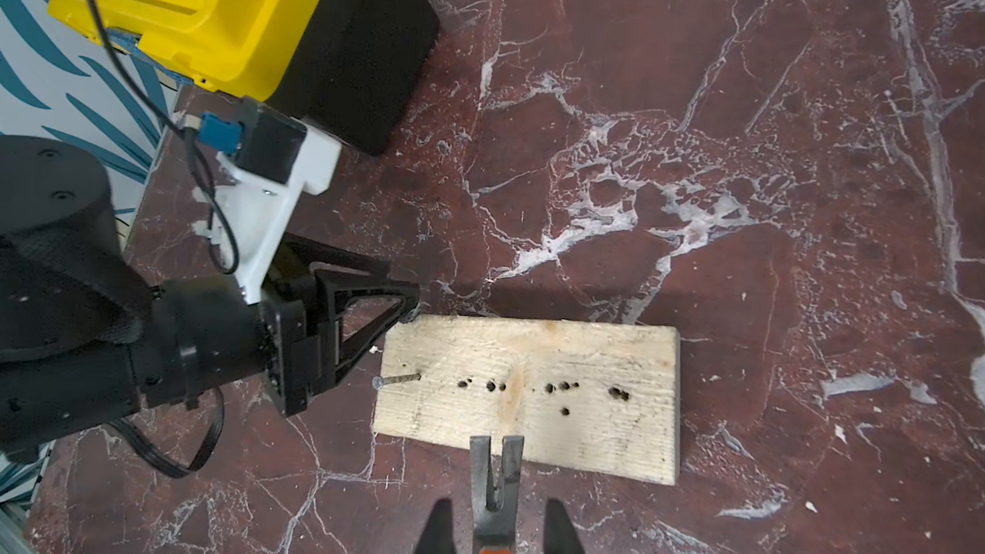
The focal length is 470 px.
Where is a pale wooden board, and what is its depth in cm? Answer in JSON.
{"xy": [615, 437], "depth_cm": 26.5}
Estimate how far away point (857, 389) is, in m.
0.26
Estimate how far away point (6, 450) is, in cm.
19.1
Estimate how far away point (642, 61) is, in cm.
35.6
